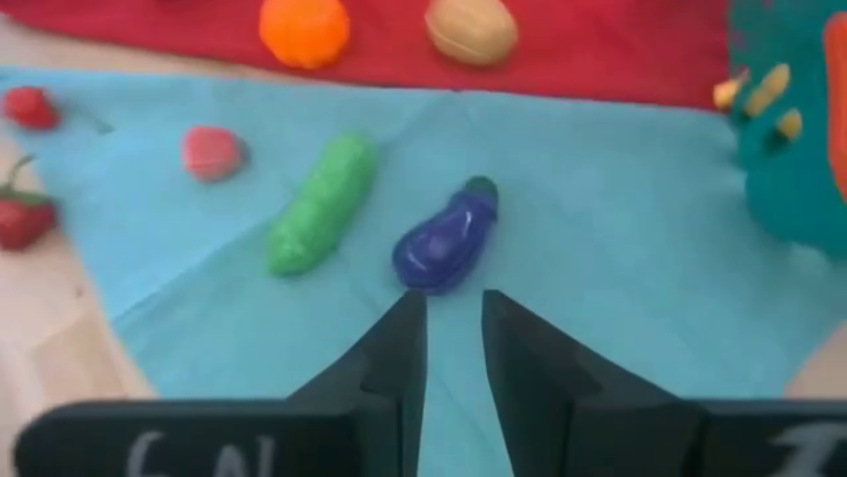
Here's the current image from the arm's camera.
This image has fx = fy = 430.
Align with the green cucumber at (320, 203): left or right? Left.
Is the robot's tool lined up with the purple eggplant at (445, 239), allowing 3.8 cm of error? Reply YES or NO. YES.
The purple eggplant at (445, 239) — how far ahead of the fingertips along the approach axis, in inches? 4.0 in.
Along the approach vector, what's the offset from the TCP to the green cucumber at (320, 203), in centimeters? 11.7 cm.
